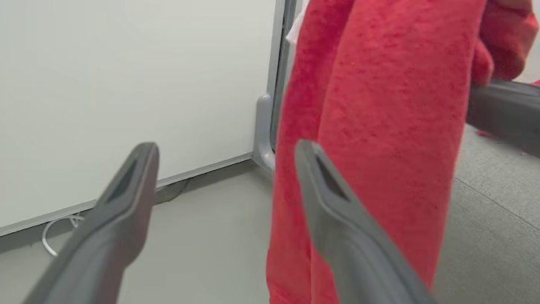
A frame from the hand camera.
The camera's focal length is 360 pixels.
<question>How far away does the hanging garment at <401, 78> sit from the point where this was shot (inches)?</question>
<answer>5.8</answer>
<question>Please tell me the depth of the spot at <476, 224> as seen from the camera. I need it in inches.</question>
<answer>16.9</answer>
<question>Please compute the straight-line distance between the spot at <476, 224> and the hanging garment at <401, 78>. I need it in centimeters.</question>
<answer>35.2</answer>
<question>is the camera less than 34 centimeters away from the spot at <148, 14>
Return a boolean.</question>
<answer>False</answer>
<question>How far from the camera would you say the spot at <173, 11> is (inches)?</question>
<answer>24.7</answer>
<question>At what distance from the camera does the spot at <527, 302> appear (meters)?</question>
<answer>0.388</answer>
